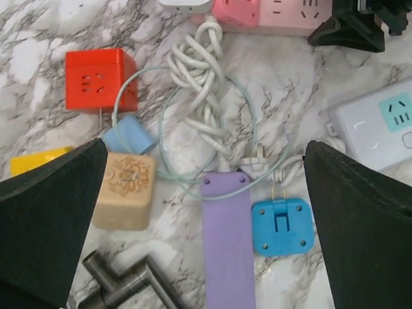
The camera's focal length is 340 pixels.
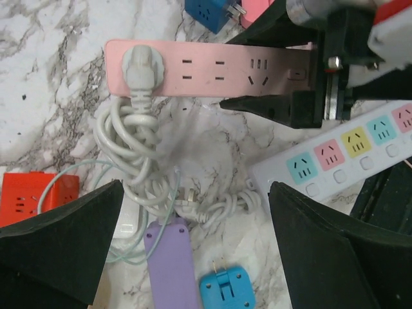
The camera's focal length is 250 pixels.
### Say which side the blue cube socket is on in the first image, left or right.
right

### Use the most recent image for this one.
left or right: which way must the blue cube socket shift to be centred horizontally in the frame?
left

